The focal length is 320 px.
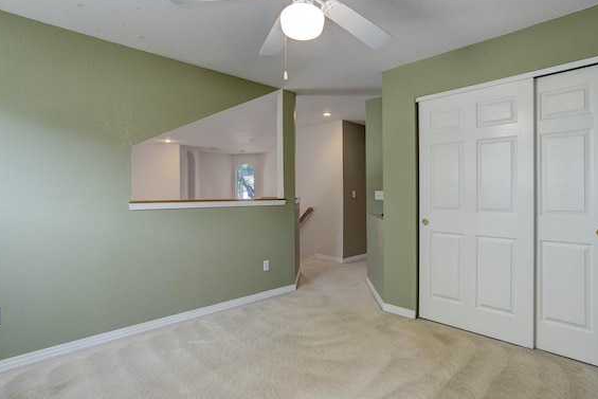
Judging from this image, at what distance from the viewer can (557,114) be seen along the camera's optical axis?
208 cm

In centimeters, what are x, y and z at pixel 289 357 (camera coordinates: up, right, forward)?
(-106, -6, 215)

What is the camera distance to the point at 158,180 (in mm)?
6919

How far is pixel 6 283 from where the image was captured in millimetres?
2146

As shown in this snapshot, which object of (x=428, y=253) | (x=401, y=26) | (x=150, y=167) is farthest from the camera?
(x=150, y=167)

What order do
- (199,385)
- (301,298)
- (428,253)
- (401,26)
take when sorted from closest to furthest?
(199,385), (401,26), (428,253), (301,298)

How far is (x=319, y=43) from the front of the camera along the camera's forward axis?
2.45 metres

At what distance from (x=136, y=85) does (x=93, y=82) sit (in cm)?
29

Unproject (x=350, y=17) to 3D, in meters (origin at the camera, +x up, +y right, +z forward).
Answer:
(0.86, 0.25, 1.50)

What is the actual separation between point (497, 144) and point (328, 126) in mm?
3270

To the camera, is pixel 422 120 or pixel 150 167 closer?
pixel 422 120

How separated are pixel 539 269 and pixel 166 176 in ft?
21.9

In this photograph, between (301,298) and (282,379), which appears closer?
(282,379)

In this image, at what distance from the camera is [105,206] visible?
2.50 metres

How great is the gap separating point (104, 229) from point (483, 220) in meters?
2.89

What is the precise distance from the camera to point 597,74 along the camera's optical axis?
1932 millimetres

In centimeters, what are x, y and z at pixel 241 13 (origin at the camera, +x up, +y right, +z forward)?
(118, -36, 206)

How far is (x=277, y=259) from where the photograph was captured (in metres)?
3.56

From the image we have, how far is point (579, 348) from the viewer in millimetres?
1993

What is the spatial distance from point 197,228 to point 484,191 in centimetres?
243

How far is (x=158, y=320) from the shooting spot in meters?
2.73

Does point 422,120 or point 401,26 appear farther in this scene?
point 422,120

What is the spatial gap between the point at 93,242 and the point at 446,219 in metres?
2.75
